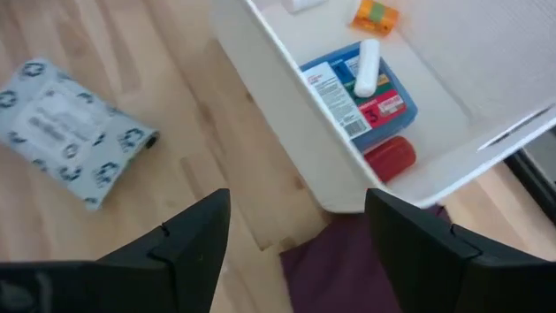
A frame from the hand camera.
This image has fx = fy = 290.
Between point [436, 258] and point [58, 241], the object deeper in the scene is point [58, 241].
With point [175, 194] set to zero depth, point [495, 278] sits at -31.2 centimetres.
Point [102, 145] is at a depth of 32.6 centimetres.
